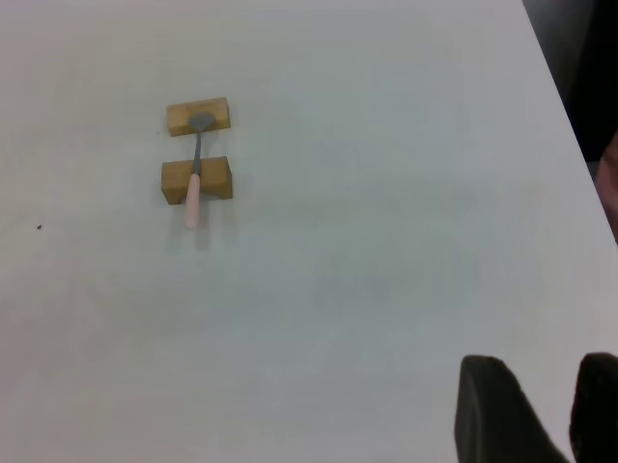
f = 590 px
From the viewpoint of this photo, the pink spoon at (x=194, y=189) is 0.492m away.
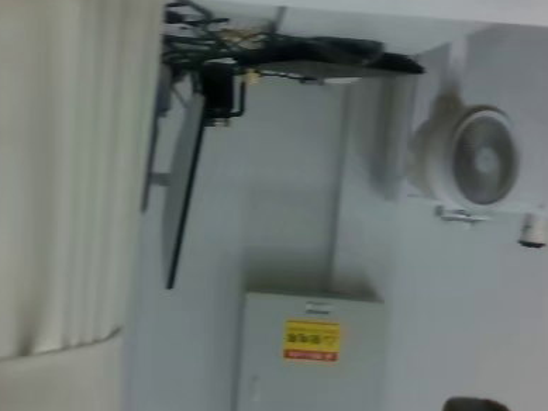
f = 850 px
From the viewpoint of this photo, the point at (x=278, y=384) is 3.263m away.
